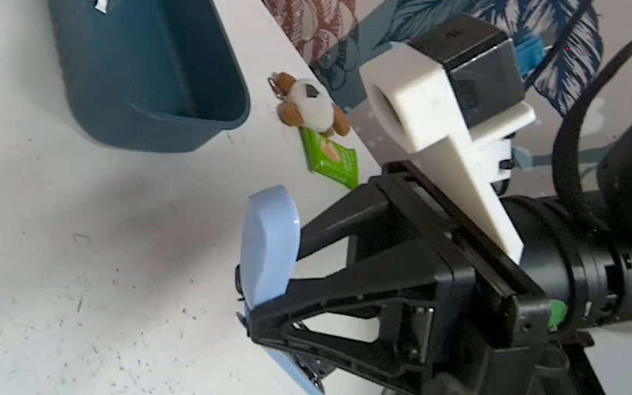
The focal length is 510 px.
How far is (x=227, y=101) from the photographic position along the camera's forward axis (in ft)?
1.551

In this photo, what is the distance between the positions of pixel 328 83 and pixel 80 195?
1.687 feet

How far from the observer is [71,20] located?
365 mm

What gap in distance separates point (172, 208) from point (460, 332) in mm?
251

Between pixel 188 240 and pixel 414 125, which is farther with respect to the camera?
pixel 188 240

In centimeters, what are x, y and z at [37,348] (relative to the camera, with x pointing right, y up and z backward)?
(-16.3, -8.6, -28.9)

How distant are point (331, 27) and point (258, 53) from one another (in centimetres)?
16.2

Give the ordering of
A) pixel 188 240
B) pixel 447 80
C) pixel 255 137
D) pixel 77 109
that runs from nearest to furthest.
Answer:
pixel 447 80
pixel 77 109
pixel 188 240
pixel 255 137

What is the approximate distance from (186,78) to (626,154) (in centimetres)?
36.0

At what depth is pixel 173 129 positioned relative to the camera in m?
0.382

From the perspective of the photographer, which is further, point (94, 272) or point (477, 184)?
point (94, 272)

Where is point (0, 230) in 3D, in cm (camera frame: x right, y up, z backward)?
(-19.9, -2.3, -29.6)

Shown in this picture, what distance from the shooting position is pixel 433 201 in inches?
10.43

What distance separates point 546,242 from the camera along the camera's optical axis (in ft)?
0.862

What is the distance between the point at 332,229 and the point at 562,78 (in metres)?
0.523

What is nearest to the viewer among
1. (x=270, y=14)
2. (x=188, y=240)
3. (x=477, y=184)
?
(x=477, y=184)

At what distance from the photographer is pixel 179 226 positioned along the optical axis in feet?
1.378

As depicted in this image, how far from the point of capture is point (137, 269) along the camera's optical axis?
1.209ft

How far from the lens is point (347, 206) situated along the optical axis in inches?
10.44

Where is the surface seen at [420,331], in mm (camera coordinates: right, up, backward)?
(39, -49, -243)

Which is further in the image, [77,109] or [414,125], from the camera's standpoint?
[77,109]

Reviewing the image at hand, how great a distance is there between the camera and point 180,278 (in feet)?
1.305

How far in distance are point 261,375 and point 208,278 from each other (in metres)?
0.077
